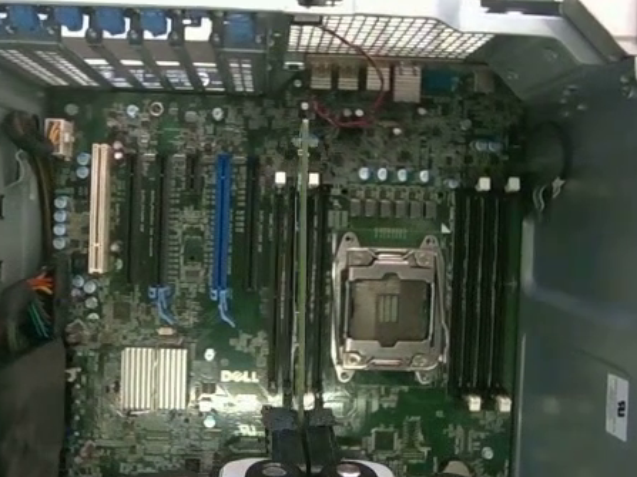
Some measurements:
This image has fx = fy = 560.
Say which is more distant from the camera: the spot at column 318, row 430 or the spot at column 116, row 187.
spot at column 116, row 187
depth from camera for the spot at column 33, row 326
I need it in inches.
13.4
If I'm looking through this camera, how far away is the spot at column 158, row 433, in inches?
15.1
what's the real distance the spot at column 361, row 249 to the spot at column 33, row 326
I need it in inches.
8.6
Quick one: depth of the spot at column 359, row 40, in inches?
12.6
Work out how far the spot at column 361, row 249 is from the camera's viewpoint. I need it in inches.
15.3
